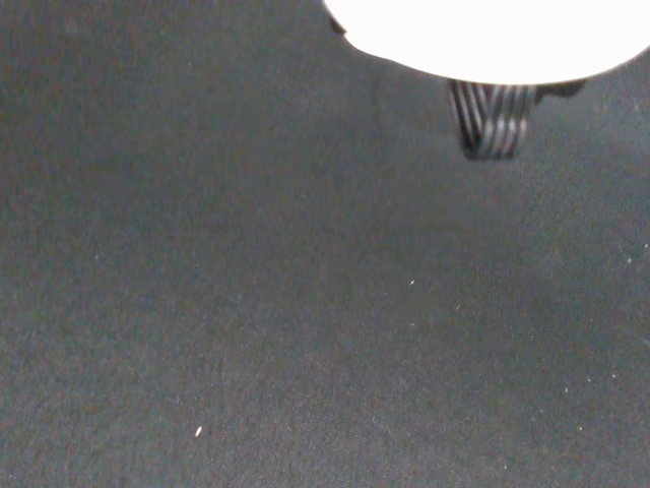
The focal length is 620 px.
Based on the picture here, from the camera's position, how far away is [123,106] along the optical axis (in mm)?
210

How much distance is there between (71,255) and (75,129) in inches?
1.66

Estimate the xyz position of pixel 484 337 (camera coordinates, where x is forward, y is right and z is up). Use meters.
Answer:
(0.213, 0.054, -0.032)

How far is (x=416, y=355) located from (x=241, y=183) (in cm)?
8.4

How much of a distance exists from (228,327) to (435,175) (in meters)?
0.088

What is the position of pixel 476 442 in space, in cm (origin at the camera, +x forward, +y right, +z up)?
(21.2, 5.1, -6.7)

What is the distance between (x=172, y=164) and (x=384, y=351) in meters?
0.096

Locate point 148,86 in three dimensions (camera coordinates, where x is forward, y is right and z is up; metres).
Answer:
(0.210, -0.060, 0.053)

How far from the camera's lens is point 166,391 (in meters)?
0.208

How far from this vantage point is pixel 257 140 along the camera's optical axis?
211mm

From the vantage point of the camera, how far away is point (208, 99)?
21.1cm

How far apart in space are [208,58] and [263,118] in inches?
1.07

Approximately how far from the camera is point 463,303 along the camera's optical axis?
21.3 cm

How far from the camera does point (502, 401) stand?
213mm

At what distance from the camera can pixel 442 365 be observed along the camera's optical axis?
0.696 feet

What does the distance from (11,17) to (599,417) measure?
0.240 meters

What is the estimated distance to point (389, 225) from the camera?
21.3 cm

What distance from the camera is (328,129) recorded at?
0.697ft
